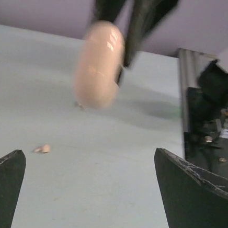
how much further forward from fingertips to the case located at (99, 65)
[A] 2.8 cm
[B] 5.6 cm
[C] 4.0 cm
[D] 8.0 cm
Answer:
A
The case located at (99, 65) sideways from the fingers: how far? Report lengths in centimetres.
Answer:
0.6 cm right
